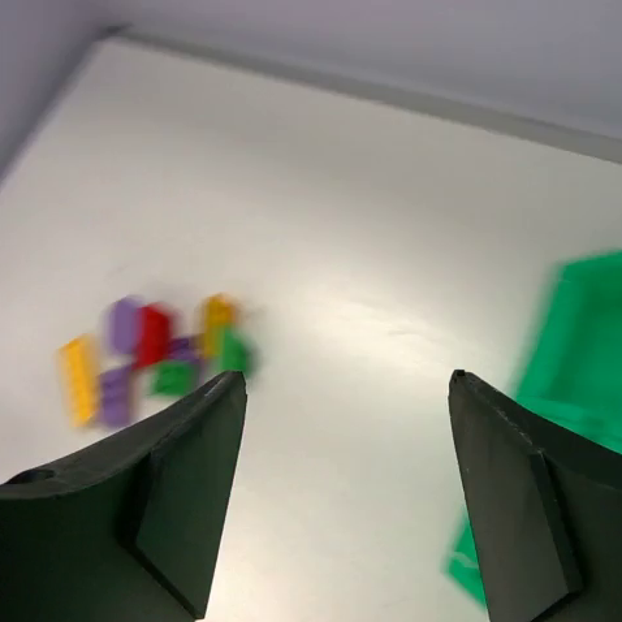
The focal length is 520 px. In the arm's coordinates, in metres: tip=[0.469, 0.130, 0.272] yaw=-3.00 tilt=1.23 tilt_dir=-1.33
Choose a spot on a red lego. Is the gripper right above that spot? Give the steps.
Red lego: at (151, 350)
Spot straight below the gripper: (450, 457)
Gap right in the image ~ -0.275 m
Gap up in the image ~ 0.104 m
Image right, in the arm's axes = (cos(yaw), sin(yaw)) = (cos(-3.00), sin(-3.00)) = (-0.990, -0.141)
Image up, in the arm's axes = (-sin(yaw), cos(yaw)) = (0.141, -0.990)
Move = gap right * image right + gap up * image up = -0.275 * (-0.990, -0.141) + 0.104 * (0.141, -0.990) = (0.287, -0.064) m
Goal = tip + move = (0.469, 0.130) + (0.287, -0.064) = (0.756, 0.066) m
Distance to move = sqrt(0.287**2 + (-0.064)**2) = 0.294 m
Lined up (within 0.02 m)? 0.294 >= 0.02, so no
